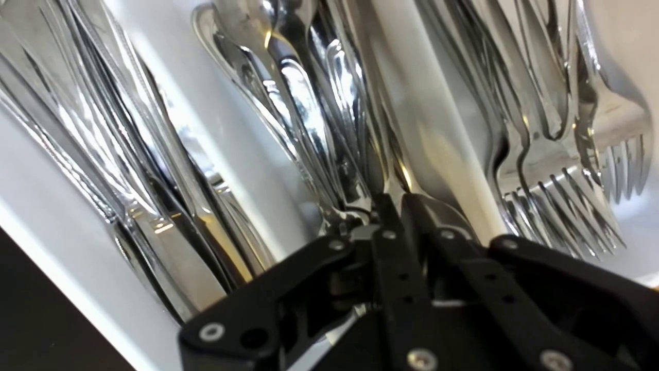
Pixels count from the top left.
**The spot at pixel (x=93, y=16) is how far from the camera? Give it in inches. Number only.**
6.4

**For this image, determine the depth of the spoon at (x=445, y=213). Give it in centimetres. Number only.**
17.6

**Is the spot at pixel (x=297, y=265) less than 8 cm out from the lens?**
no

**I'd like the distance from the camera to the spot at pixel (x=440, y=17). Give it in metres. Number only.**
0.170

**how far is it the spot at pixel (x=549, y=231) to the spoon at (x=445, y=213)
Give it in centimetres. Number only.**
6.6

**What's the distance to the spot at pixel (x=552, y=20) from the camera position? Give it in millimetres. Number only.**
170

